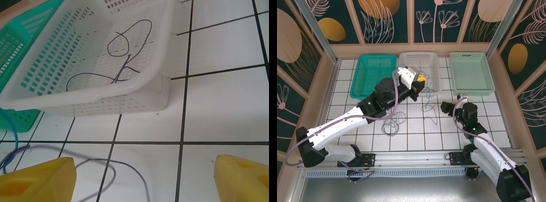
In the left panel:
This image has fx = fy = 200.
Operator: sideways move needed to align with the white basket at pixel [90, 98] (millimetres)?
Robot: left by 51 mm
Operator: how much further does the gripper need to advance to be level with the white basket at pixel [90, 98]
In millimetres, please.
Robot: 102 mm
